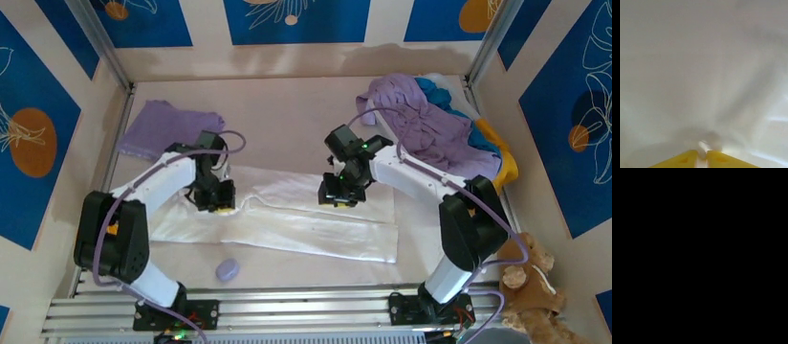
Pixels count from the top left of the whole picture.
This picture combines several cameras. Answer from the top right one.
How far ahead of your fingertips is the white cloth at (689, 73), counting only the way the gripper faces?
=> 4.4 cm
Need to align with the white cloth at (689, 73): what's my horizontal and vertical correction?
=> 0.8 cm left, 3.1 cm up
